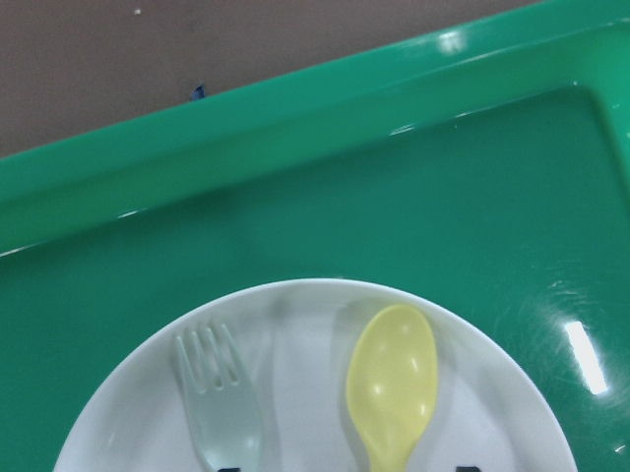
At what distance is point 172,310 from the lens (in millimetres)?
176

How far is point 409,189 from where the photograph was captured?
182mm

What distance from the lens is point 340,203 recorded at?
0.180 meters

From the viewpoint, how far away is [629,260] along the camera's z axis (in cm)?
18.6

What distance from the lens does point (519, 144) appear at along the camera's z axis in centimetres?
18.5

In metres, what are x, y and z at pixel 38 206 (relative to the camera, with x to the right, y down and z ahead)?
(-0.094, -0.011, 0.155)

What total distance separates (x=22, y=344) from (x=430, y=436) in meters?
0.158

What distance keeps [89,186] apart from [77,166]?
1.1cm

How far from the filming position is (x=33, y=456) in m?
0.171

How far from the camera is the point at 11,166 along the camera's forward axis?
140mm

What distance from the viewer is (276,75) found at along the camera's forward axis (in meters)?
0.182

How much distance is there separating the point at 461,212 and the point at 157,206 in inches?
4.68

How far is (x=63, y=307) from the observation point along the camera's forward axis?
17.3 cm

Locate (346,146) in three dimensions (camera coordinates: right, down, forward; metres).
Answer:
(0.012, -0.036, 0.179)

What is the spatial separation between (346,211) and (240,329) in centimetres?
6.1

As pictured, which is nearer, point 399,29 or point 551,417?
point 551,417

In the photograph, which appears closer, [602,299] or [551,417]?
[551,417]

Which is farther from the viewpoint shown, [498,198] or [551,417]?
[498,198]

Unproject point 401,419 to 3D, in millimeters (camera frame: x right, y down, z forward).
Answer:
(31, 65, 164)

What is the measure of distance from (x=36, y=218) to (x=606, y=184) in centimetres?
22.0

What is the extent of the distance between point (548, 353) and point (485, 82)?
110 mm
